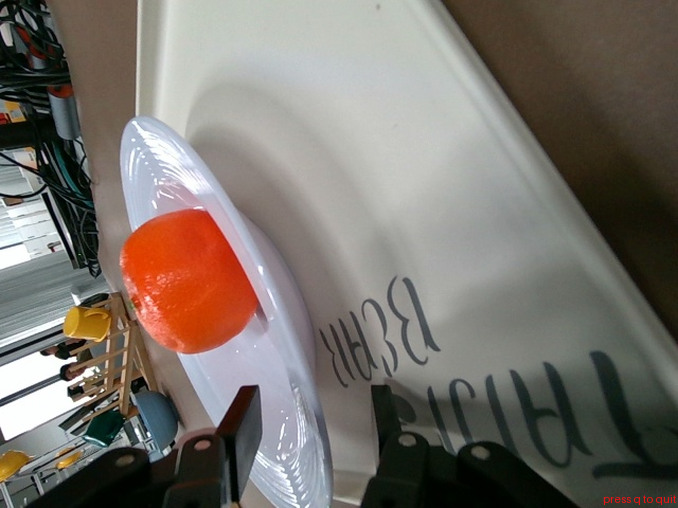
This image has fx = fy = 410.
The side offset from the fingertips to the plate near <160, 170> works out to 8 cm to the left.
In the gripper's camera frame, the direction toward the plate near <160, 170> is up.
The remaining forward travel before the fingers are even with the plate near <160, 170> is 6 cm.
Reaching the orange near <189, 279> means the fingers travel 6 cm to the left, 4 cm up and 4 cm forward.
